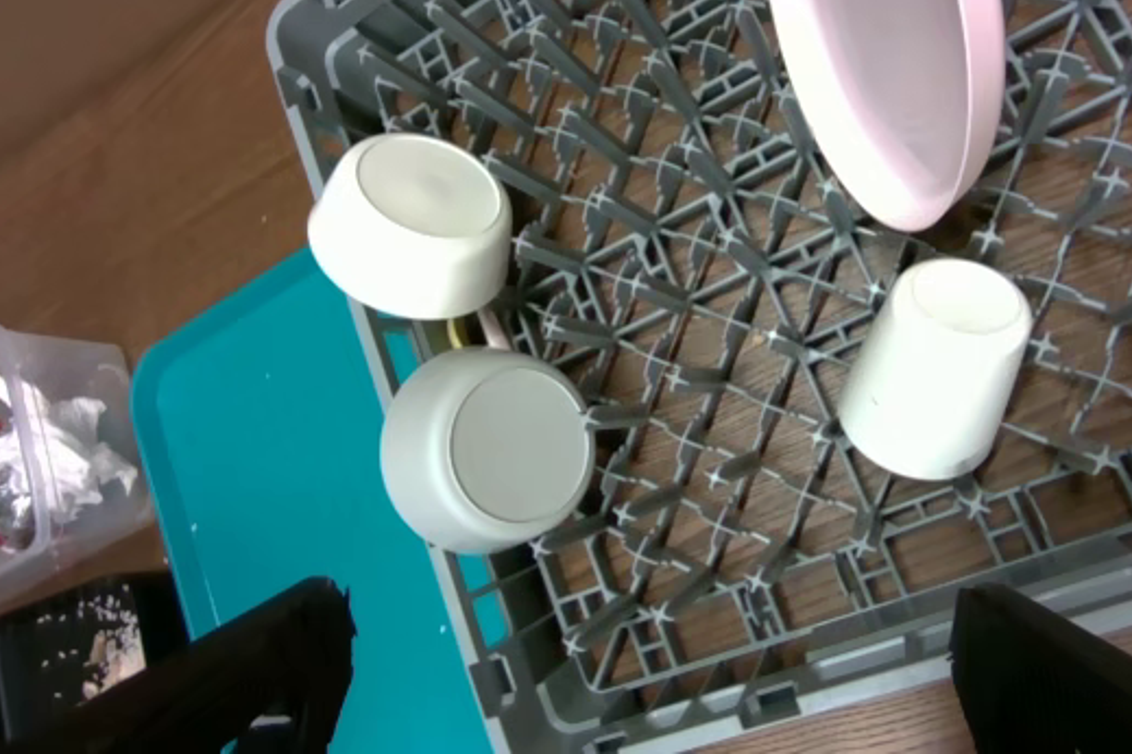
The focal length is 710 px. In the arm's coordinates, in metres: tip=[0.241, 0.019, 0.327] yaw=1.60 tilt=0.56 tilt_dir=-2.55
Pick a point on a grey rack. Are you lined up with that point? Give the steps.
Grey rack: at (731, 602)
Going straight down, the gripper lands at: (832, 441)
Offset right in the picture ≈ -0.057 m
Offset up in the picture ≈ -0.094 m
Picture right, in the arm's axes = (cos(yaw), sin(yaw)) = (cos(1.60), sin(1.60)) = (-0.029, 1.000)
Picture up, in the arm's axes = (-sin(yaw), cos(yaw)) = (-1.000, -0.029)
Move = offset right × picture right + offset up × picture up = -0.057 × (-0.029, 1.000) + (-0.094) × (-1.000, -0.029) = (0.096, -0.054) m
New position = tip + move = (0.241, 0.019) + (0.096, -0.054) = (0.337, -0.035) m
Distance to move = √(0.096² + (-0.054)²) = 0.110 m
Lined up (within 0.02 m)? 0.110 ≥ 0.02, so no
